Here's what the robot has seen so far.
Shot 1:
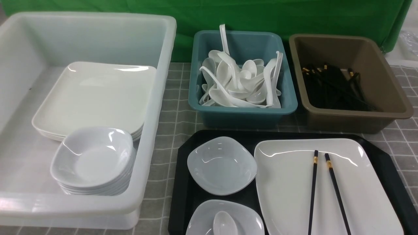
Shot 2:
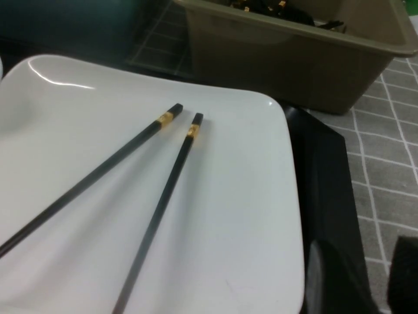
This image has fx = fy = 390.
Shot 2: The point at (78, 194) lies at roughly 264 millimetres from the camera.
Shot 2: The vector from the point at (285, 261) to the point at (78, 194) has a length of 141 millimetres.
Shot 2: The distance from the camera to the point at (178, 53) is 445 millimetres.
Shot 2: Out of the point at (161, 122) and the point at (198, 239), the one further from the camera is the point at (161, 122).
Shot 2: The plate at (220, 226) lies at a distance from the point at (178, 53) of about 250 millimetres.
